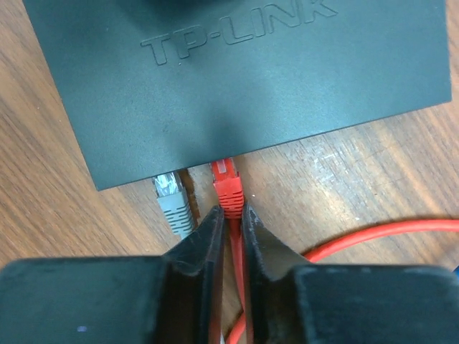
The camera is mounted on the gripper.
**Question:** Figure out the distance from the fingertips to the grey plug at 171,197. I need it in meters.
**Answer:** 0.033 m

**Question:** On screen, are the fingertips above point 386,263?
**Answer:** yes

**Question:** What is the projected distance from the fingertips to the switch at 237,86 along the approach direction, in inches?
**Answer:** 0.8 in

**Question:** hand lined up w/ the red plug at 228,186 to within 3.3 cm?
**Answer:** yes

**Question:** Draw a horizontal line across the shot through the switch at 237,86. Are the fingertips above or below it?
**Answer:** below

